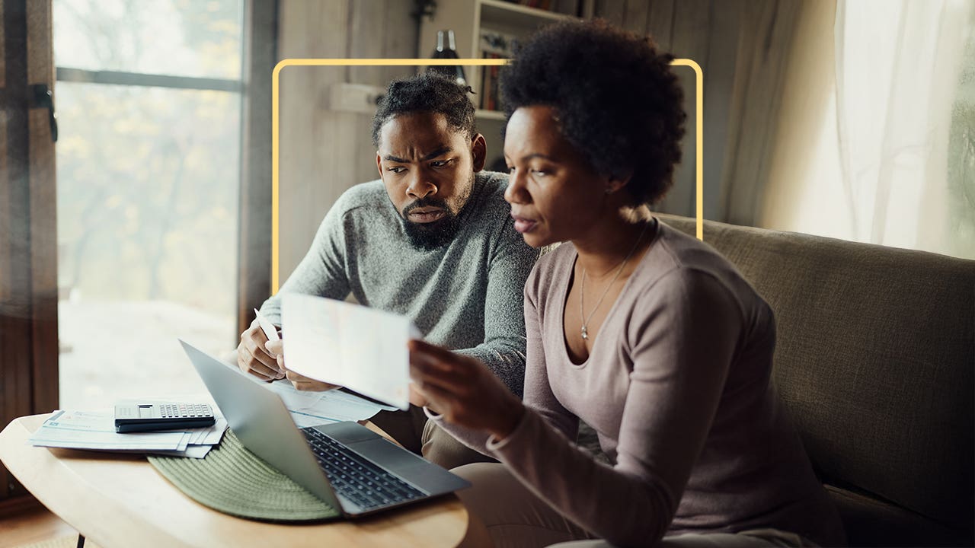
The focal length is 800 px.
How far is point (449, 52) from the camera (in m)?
2.430
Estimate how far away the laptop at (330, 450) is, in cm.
105.8
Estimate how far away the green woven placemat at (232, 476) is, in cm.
105.1
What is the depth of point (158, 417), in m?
1.244
